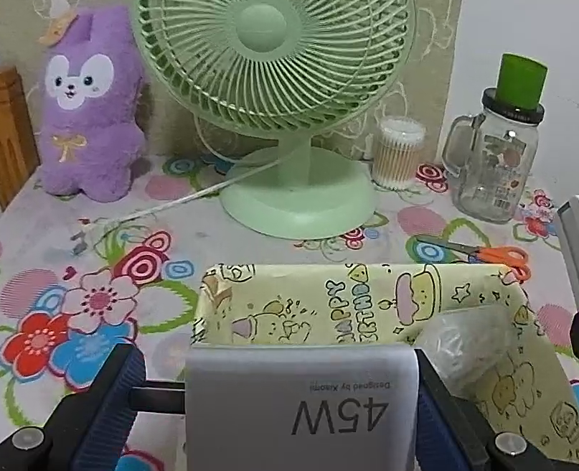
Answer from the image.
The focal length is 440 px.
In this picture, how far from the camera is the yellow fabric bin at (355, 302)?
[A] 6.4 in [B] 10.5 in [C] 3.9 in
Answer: [B] 10.5 in
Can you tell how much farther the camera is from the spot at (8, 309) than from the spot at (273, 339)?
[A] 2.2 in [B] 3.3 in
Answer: [A] 2.2 in
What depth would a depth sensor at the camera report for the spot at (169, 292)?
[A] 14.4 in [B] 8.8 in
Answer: [A] 14.4 in
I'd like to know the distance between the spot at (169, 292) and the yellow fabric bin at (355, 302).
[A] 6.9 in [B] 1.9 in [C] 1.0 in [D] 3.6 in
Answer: [A] 6.9 in
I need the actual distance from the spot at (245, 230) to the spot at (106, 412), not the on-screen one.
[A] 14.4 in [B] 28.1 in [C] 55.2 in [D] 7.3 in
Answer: [A] 14.4 in
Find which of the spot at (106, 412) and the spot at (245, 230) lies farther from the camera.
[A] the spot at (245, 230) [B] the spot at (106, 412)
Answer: [A] the spot at (245, 230)
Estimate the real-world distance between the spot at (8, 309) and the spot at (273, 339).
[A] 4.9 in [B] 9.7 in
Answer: [B] 9.7 in
